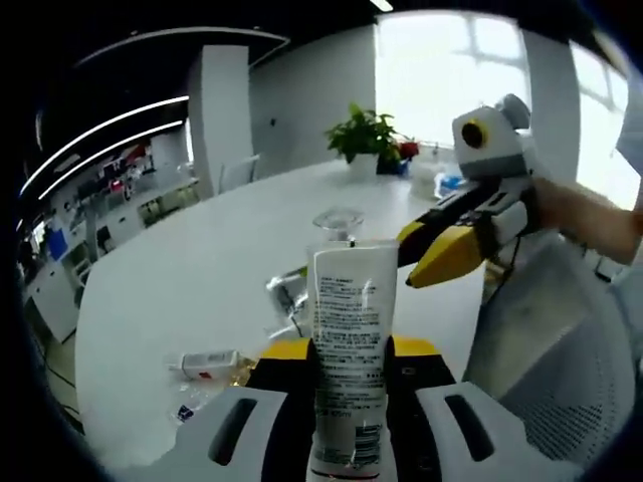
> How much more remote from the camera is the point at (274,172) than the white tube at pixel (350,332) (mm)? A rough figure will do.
approximately 2903 mm
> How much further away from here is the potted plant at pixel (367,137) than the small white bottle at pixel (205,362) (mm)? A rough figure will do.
approximately 681 mm
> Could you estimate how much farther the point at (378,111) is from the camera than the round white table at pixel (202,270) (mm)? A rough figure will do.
approximately 1555 mm
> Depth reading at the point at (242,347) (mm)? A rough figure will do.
approximately 243 mm
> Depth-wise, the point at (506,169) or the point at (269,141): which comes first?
the point at (506,169)
